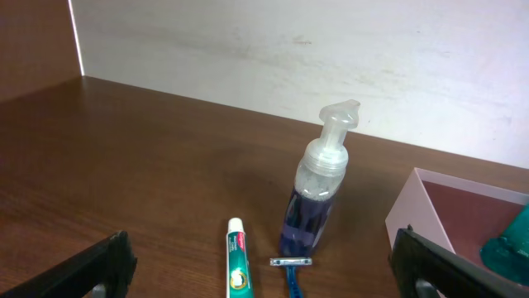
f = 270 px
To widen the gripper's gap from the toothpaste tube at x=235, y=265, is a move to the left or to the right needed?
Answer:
right
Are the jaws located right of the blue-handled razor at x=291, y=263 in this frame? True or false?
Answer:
false
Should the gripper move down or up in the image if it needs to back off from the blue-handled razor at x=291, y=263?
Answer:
up
